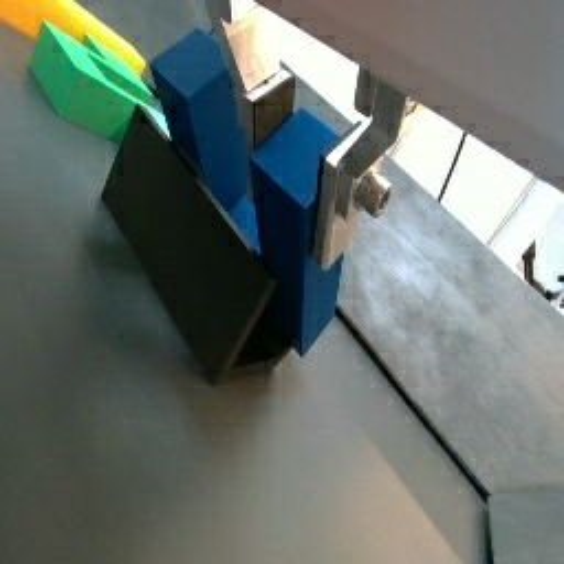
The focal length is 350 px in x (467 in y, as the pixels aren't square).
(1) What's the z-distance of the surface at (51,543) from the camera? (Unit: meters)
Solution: Roughly 0.083 meters
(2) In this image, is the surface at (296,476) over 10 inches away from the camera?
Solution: No
